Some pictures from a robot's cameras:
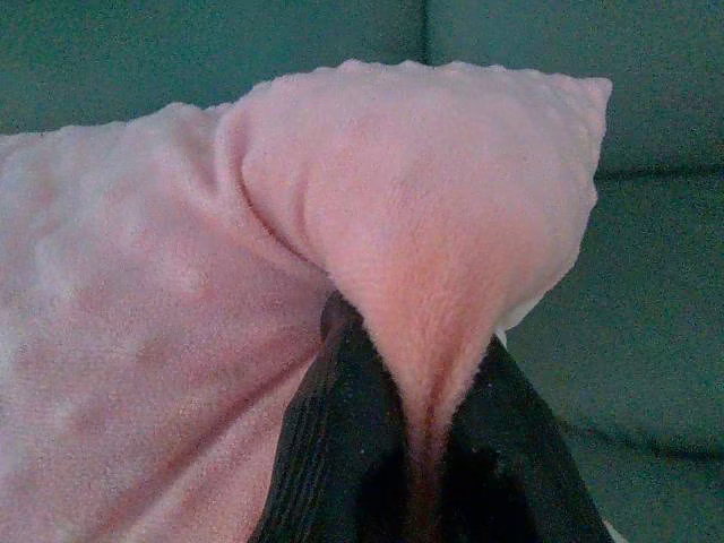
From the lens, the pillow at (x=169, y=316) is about ten centimetres away.
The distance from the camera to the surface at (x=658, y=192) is forty-eight centimetres.
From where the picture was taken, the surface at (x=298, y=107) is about ten centimetres away.
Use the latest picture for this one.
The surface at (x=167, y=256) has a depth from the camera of ten centimetres.
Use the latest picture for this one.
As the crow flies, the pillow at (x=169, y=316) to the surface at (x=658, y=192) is fifty-three centimetres.
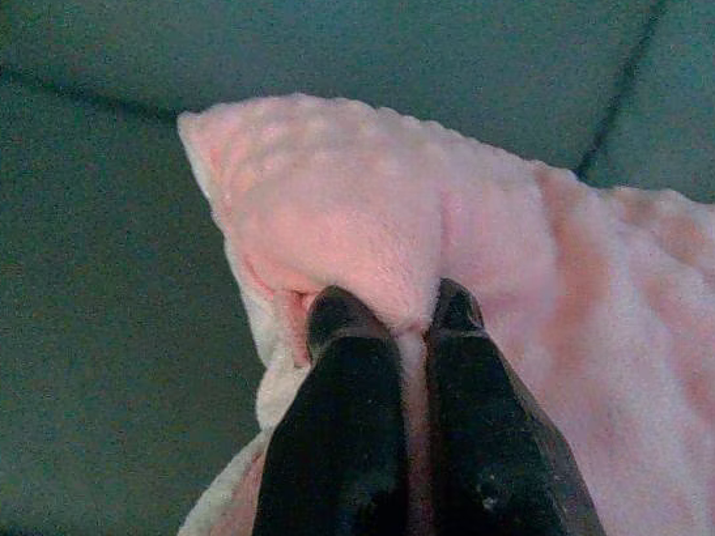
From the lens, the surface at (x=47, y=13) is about thirty-five centimetres away.
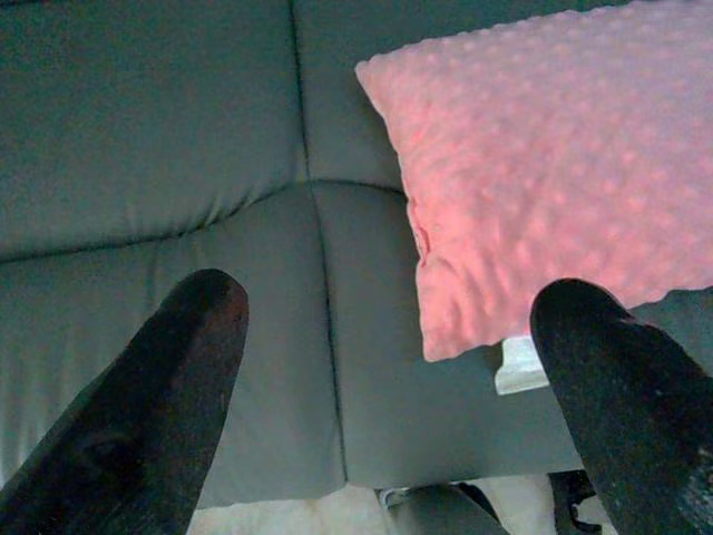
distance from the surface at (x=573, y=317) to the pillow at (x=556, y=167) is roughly twenty-four centimetres
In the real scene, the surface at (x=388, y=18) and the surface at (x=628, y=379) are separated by forty-five centimetres, point to point.
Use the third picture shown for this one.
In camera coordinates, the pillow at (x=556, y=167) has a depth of thirty centimetres.
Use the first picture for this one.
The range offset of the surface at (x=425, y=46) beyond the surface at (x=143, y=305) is thirty-six centimetres.
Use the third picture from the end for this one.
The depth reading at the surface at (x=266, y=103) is eleven centimetres.
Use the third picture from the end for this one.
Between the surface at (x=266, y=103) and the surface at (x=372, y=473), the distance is nine centimetres.
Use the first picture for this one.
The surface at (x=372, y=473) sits six centimetres from the camera.
